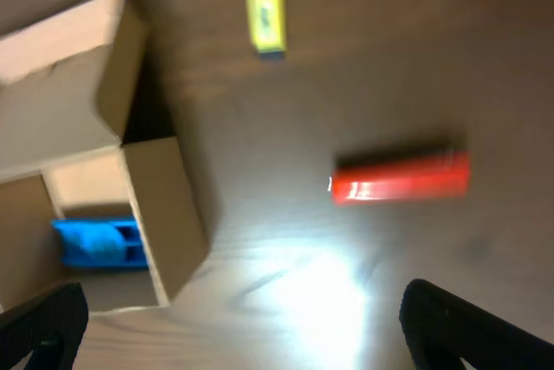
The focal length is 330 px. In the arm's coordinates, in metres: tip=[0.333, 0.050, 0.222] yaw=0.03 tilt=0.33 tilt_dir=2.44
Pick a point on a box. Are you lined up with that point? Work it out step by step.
Box: pixel (31, 155)
Going straight down, the gripper lands at: (303, 171)
Offset right in the picture: about -0.218 m
Offset up in the picture: about 0.019 m
Picture right, in the arm's axes = (cos(yaw), sin(yaw)) = (cos(0.03), sin(0.03)) = (1.000, 0.030)
Picture up, in the arm's axes = (-sin(yaw), cos(yaw)) = (-0.030, 1.000)
Move = offset right * picture right + offset up * picture up = -0.218 * (1.000, 0.030) + 0.019 * (-0.030, 1.000) = (-0.219, 0.012) m
New position = tip + move = (0.333, 0.050) + (-0.219, 0.012) = (0.114, 0.062) m
Distance to move = sqrt((-0.219)^2 + 0.012^2) = 0.219 m
Lined up (within 0.02 m)? 0.219 >= 0.02, so no
